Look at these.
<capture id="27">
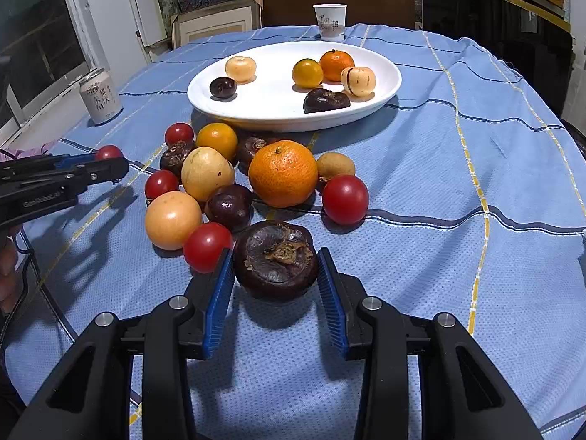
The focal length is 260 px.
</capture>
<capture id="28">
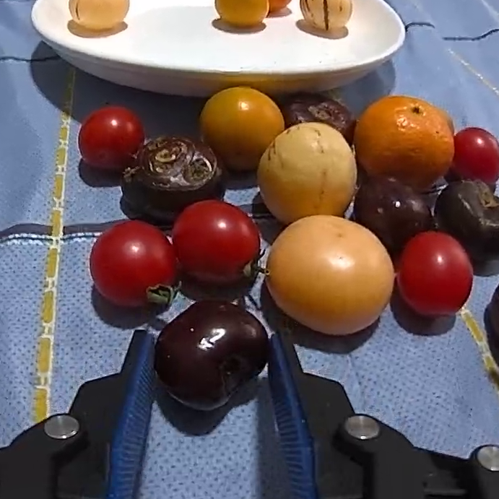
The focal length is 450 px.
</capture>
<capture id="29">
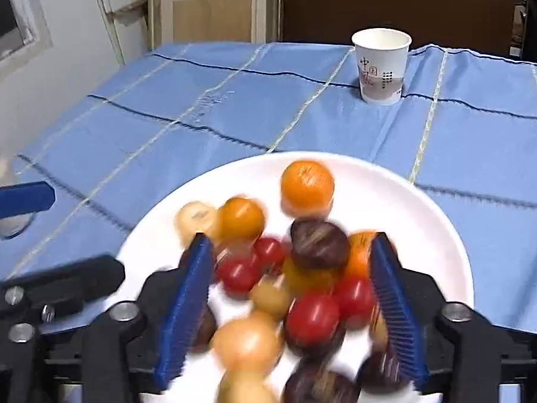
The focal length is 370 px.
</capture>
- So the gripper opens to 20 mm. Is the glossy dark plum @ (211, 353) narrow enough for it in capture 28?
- nope
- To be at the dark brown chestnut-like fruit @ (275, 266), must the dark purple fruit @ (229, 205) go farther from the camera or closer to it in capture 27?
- closer
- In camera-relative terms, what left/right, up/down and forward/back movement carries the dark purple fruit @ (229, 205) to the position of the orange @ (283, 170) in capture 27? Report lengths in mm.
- 33 mm to the right; 22 mm up; 1 mm back
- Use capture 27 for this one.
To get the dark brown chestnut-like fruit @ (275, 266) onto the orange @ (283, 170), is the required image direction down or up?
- up
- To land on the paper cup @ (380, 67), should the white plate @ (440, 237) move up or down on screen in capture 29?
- up
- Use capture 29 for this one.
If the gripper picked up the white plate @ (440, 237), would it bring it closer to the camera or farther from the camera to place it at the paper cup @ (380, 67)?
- farther
